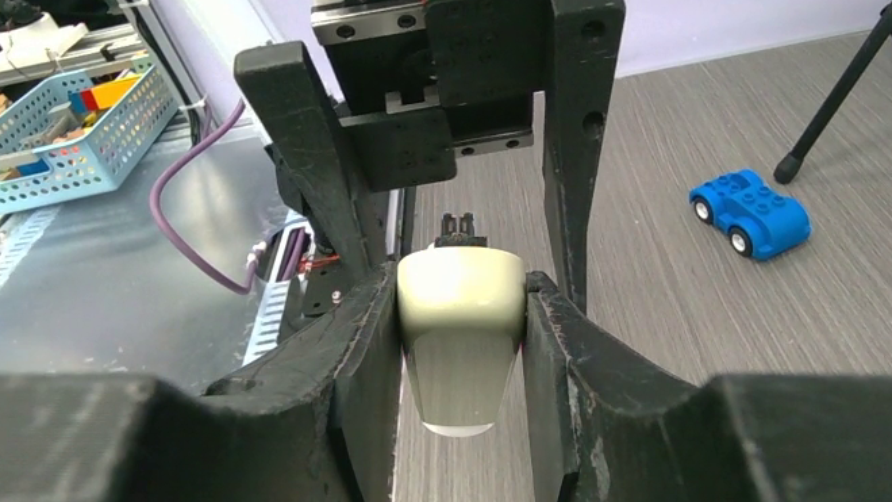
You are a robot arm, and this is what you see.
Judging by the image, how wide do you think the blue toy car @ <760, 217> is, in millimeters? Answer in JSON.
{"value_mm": 53}
